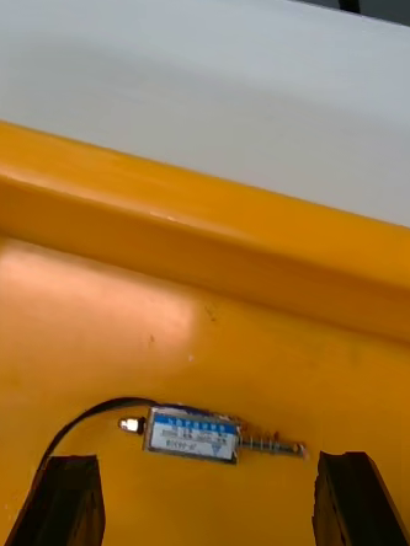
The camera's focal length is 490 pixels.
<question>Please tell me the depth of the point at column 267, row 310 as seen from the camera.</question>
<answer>18 cm</answer>
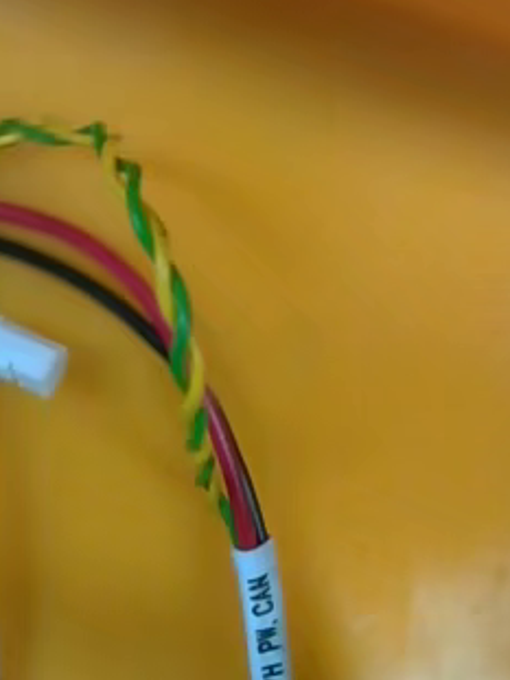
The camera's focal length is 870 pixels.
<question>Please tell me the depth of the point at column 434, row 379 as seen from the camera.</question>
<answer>10 cm</answer>
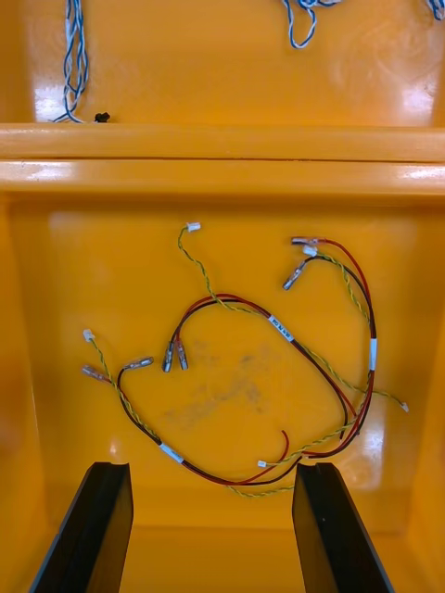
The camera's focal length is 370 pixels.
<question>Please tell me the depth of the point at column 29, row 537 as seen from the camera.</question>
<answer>28 cm</answer>
